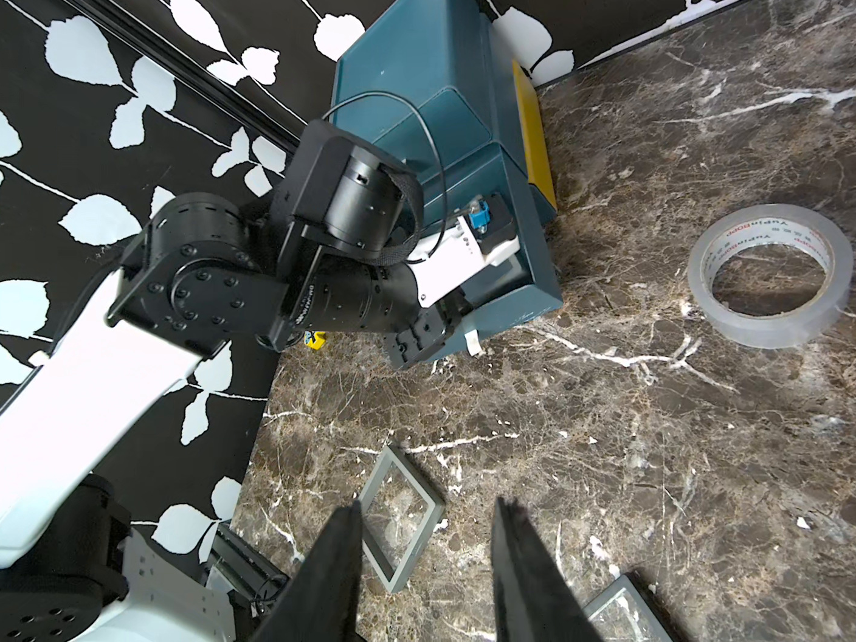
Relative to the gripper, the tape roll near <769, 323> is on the right.
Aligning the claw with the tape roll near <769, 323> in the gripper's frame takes 25 centimetres to the right and 7 centimetres down.
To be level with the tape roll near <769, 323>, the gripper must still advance 20 centimetres.
